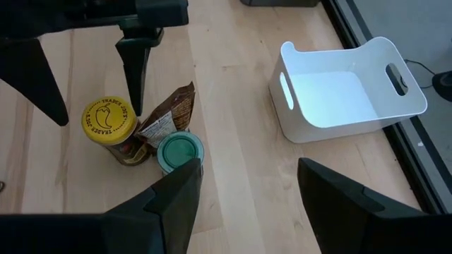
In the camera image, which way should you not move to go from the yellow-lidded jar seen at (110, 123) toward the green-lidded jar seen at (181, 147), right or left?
Left.
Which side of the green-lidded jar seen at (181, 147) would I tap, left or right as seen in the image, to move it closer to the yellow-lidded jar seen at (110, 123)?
Right.
